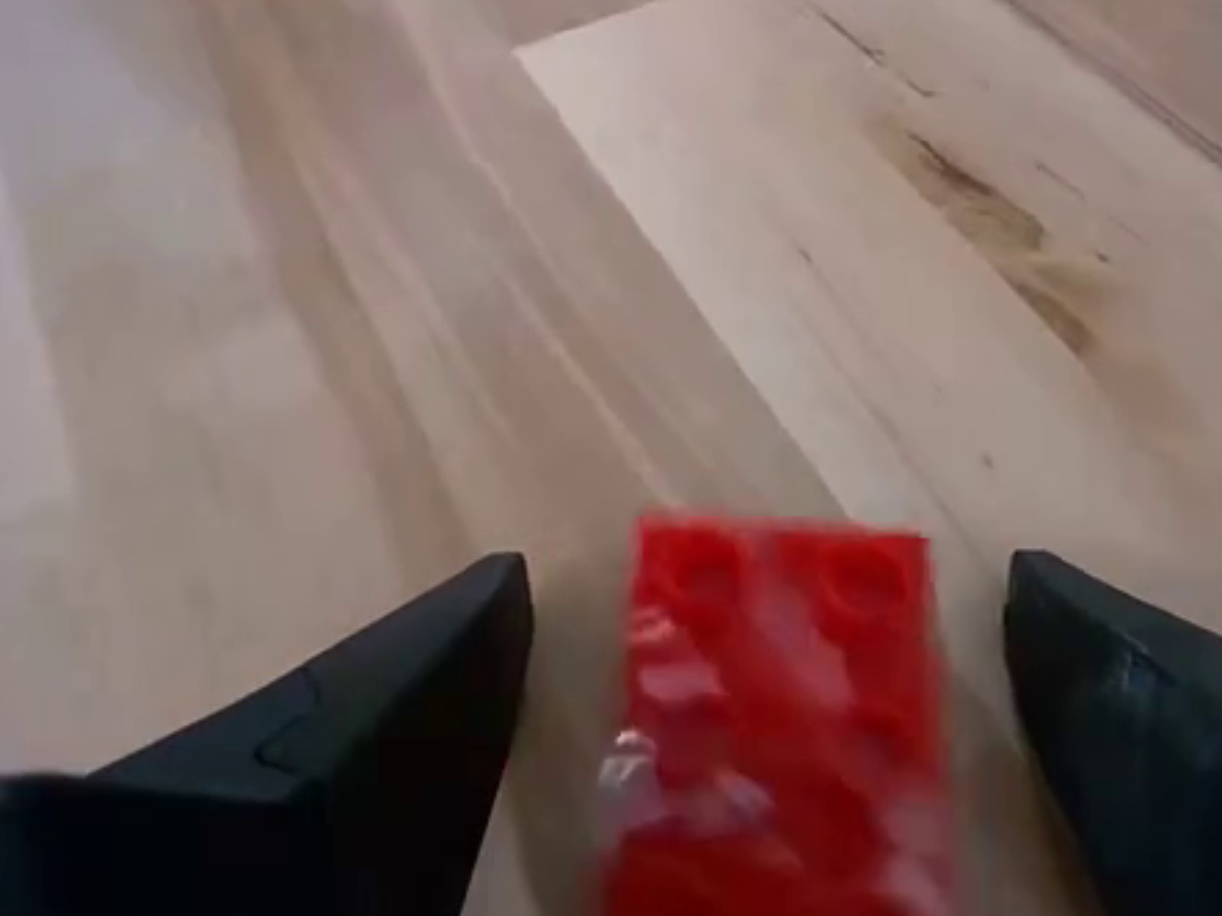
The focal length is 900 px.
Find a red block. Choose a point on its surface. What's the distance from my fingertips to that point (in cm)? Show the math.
Where the fingertips would meet: pixel (775, 603), depth ≈ 11.0 cm
Red block: pixel (776, 784), depth ≈ 8.4 cm
Ahead = object depth − fingertip depth = 8.4 − 11.0 = -2.6 cm
Right of the fingertips ≈ -0.2 cm
Down from the fingertips ≈ 1.3 cm
Straight-line distance = √(ahead² + right² + down²) = √((-2.6)² + (-0.2)² + 1.3²) = 2.9 cm
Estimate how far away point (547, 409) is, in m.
0.115
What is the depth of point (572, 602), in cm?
10.3
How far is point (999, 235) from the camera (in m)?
0.130
